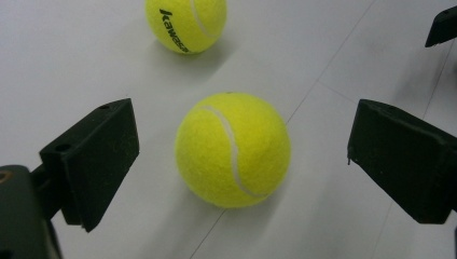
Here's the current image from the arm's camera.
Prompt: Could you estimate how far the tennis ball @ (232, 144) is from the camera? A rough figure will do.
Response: 4 in

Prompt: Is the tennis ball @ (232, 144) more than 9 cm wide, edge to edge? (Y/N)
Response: N

